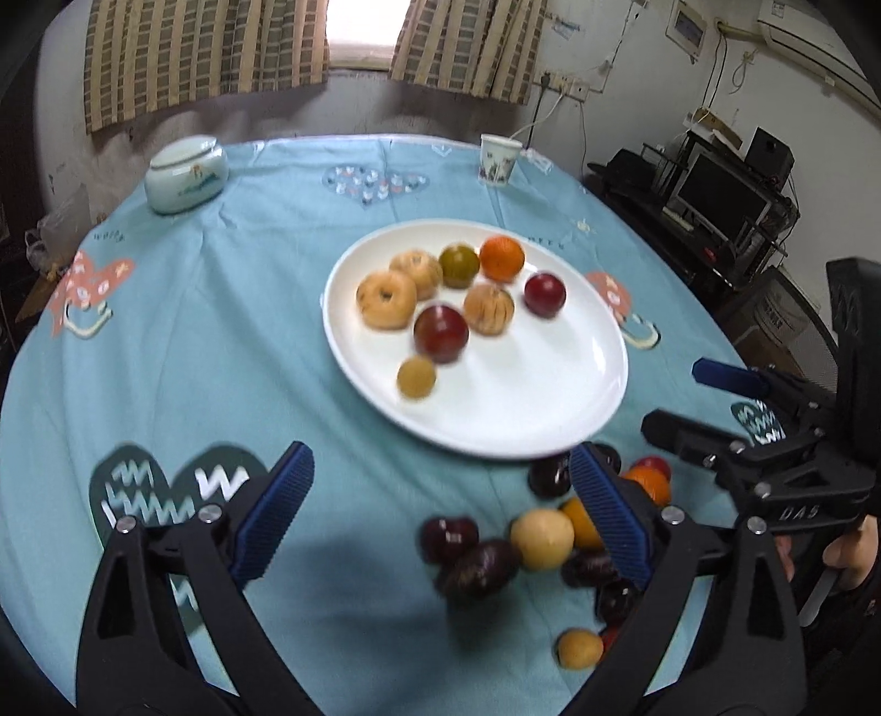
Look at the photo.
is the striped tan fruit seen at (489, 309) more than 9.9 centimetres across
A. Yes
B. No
B
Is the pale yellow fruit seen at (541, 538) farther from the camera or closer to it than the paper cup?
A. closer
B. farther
A
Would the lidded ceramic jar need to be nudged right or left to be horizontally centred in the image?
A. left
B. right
B
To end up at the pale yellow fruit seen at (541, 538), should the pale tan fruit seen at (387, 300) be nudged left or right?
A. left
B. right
B
